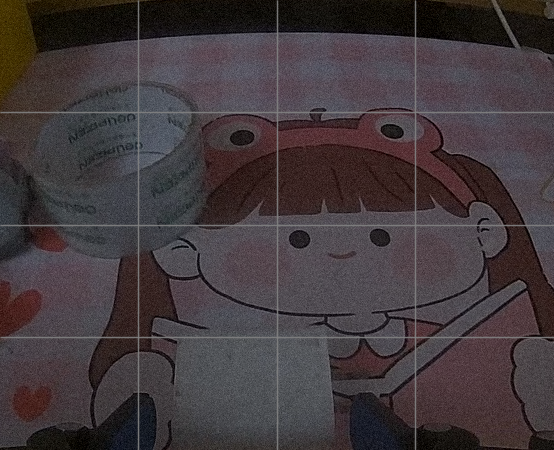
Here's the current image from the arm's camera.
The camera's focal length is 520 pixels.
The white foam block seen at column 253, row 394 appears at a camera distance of 15.3 cm.
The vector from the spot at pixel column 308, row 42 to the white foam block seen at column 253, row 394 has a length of 29.7 cm.
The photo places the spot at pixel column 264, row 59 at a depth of 35.6 cm.
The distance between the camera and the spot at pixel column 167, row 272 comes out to 22.2 cm.
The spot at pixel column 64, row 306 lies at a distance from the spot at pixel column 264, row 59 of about 22.8 cm.
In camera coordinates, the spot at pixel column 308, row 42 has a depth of 37.8 cm.
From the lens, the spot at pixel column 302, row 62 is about 35.4 cm away.
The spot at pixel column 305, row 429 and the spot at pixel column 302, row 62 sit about 27.2 cm from each other.
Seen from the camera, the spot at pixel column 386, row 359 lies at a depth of 19.2 cm.
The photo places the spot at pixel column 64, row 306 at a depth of 20.9 cm.
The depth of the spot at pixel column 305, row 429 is 14.6 cm.
